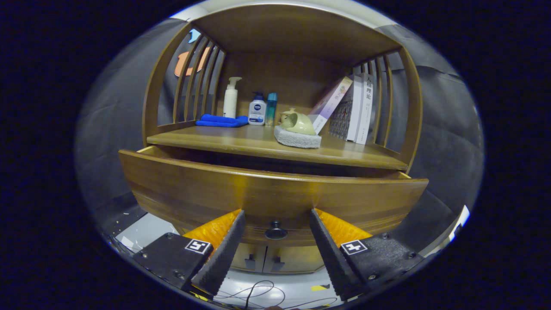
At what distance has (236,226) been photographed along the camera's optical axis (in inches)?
4.15

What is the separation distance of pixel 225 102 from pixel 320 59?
42.6 cm

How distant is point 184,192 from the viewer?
132mm

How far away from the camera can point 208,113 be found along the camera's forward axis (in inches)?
17.71

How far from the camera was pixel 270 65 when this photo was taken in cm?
42.1

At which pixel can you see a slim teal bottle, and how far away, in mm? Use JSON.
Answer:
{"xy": [270, 108], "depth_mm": 464}

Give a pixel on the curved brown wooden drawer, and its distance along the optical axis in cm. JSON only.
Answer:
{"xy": [258, 193], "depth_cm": 13.1}

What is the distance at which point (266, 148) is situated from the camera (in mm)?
189

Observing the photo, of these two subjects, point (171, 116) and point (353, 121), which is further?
point (171, 116)

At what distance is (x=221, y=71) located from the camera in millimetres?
403

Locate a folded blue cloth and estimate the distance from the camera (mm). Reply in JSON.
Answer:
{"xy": [221, 121], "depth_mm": 366}

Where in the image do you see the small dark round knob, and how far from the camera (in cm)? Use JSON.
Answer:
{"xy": [276, 231], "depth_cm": 13.1}

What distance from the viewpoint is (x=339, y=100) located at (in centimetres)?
33.6

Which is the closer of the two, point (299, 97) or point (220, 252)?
point (220, 252)

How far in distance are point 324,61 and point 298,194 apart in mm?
589

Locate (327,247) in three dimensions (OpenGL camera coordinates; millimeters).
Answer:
(35, -76, -75)

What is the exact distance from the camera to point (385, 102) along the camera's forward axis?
263 millimetres

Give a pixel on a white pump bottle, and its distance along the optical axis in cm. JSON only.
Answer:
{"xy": [231, 98], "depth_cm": 40.5}

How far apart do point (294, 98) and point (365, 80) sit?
10.89 inches

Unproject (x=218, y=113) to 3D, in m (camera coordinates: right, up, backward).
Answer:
(-0.246, 0.200, -0.491)

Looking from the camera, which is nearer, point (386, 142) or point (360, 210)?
point (360, 210)

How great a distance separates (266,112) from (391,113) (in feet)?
1.33
